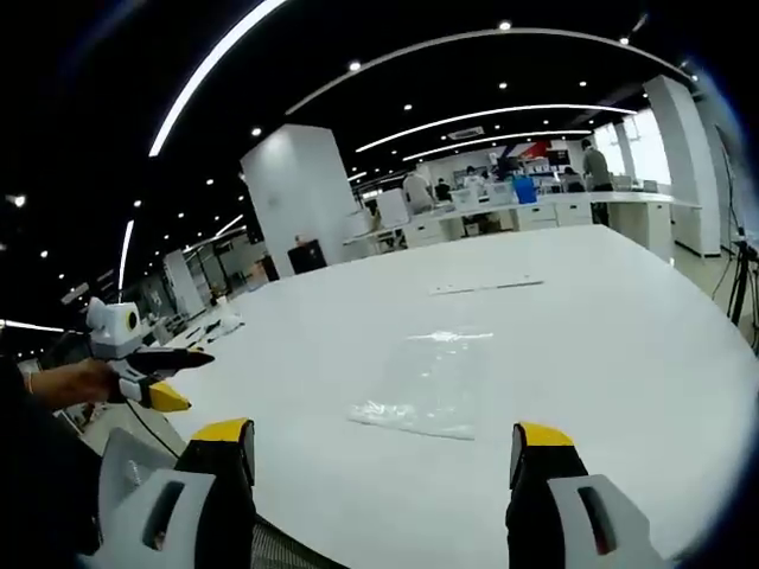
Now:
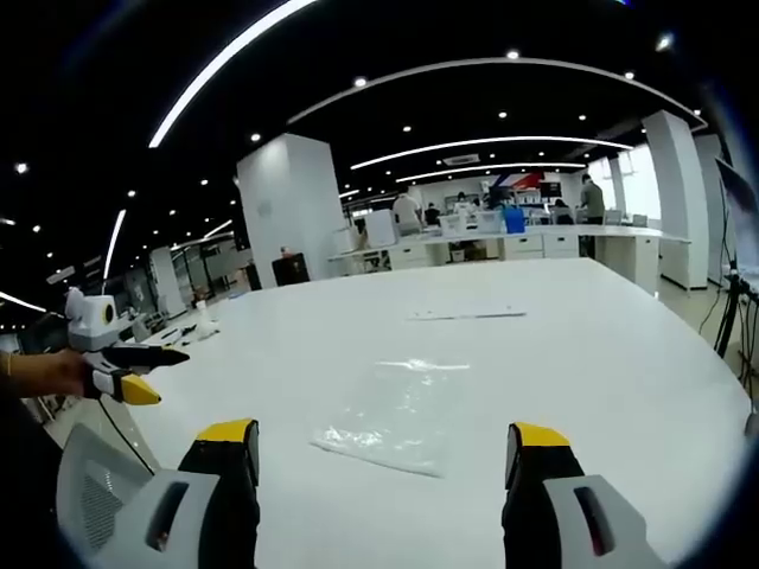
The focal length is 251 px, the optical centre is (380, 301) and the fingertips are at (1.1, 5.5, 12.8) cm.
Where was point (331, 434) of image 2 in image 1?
[368, 408]
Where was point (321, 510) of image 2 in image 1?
[361, 481]
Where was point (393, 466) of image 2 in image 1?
[426, 433]
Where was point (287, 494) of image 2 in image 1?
[322, 469]
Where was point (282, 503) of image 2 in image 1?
[317, 478]
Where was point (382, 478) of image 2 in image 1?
[416, 445]
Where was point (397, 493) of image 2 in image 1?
[433, 458]
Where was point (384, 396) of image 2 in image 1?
[413, 369]
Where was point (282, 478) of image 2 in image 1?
[317, 454]
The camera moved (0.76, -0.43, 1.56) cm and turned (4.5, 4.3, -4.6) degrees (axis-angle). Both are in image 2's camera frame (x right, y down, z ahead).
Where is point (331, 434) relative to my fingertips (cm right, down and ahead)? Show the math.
Match in image 1: (368, 408)
Lens distortion: too large to triangulate
Depth ~ 29.1 cm
Right of the camera ~ -6.5 cm
Down from the camera ~ 17.4 cm
From the fingertips = (right, down, depth) - fingertips = (-6.5, 17.4, 29.1) - (1.1, 5.5, 12.8) = (-7.6, 11.9, 16.3) cm
If I closed now, would that point be between the fingertips? no
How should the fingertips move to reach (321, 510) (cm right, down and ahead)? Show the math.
Match in image 1: (361, 481)
Lens distortion: too large to triangulate
Depth ~ 17.9 cm
Right of the camera ~ -5.8 cm
Down from the camera ~ 20.7 cm
From the fingertips = (right, down, depth) - fingertips = (-5.8, 20.7, 17.9) - (1.1, 5.5, 12.8) = (-6.9, 15.2, 5.1) cm
If I closed now, would that point be between the fingertips? no
